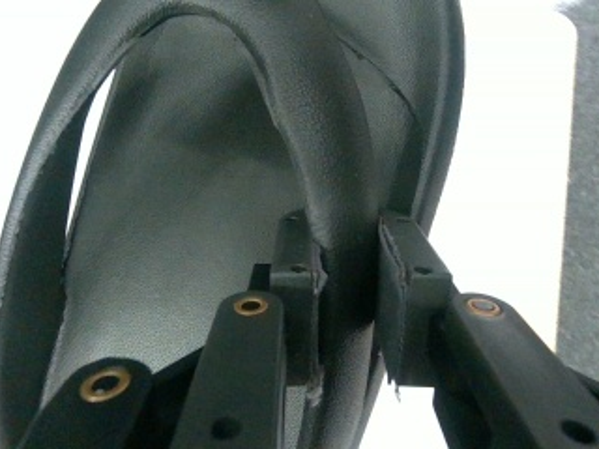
1. Judge whether point (405, 431) lies more than 0.4m away from the camera.
Options: Yes | No
No
2. Which is closer: point (175, 274), point (422, 382)?
Options: point (422, 382) | point (175, 274)
point (422, 382)
3. Give me the direct distance from point (131, 268) to point (405, 431).
Options: 0.258m | 0.366m | 0.129m | 0.182m
0.258m
4. Say how far point (549, 133) is from point (214, 191).
Options: 0.713m | 0.493m | 0.341m
0.341m
5. Point (422, 382) from point (175, 274), distance?
Options: 0.074m | 0.043m
0.074m
6. So how much further back is point (214, 191) than point (130, 416), then?
Options: 0.065m | 0.129m
0.065m
7. Estimate the camera's range to point (549, 133).
Options: 0.349m | 0.186m | 0.654m | 0.099m
0.349m
8. Check whether the distance from the camera to point (131, 268) is below 0.2m.
Options: Yes | No
Yes
